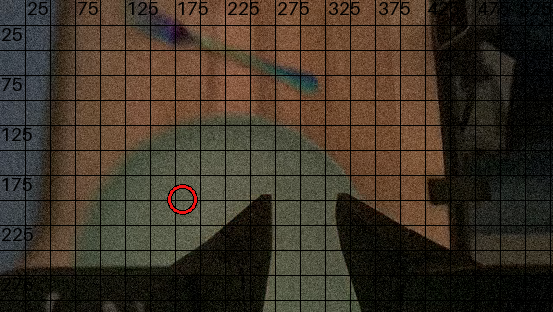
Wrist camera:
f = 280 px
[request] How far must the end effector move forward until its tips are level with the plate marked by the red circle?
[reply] ~5.6 in.
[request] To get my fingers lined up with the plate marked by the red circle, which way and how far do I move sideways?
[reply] 4.0 in left.
